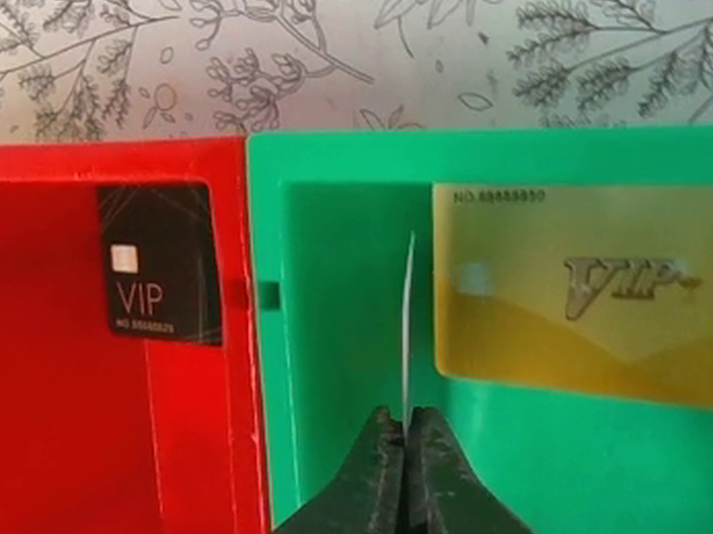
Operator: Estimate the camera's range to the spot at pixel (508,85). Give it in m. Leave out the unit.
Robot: 0.244
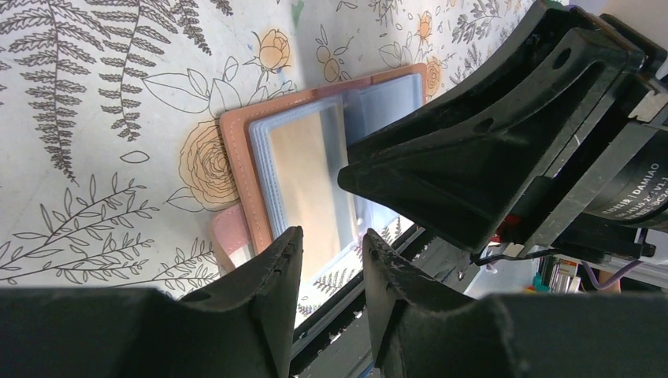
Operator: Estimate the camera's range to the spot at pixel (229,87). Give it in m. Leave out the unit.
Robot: 0.144
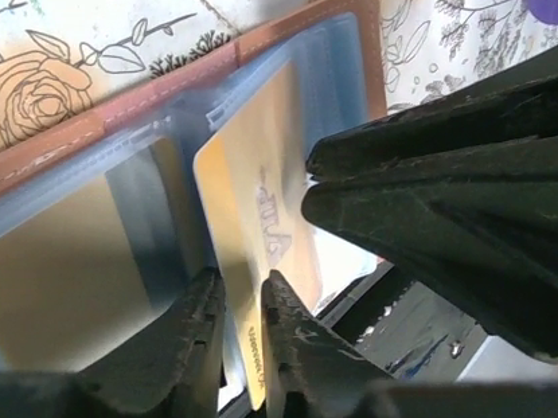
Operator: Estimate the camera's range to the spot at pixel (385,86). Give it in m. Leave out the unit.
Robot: 0.209
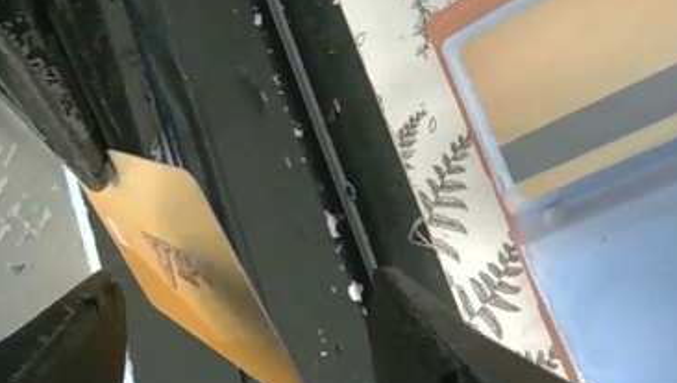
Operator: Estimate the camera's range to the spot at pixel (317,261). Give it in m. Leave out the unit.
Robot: 0.301
